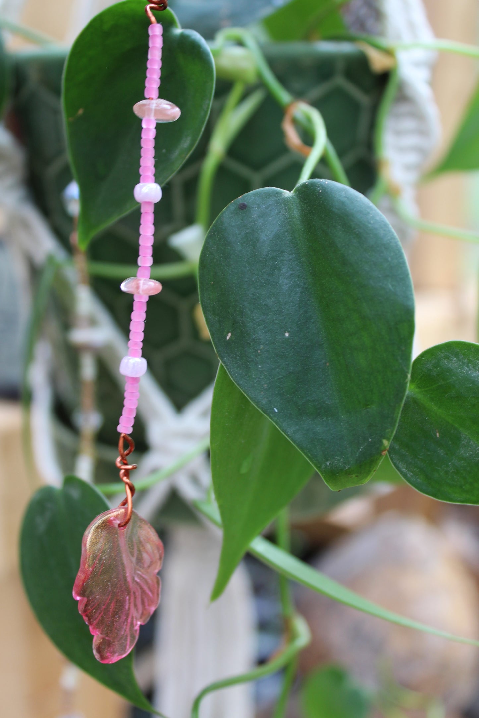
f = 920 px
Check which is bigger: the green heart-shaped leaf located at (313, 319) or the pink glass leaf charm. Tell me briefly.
The green heart-shaped leaf, in real size.
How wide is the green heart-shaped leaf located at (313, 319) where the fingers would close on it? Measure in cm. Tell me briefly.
Somewhere near 3.0 cm.
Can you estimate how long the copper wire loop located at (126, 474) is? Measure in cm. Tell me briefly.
About 1.4 cm.
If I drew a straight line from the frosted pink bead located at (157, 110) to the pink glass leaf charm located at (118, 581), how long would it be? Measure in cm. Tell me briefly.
That's roughly 7.6 cm.
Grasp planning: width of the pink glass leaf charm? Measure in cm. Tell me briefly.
My estimate is 1.3 cm.
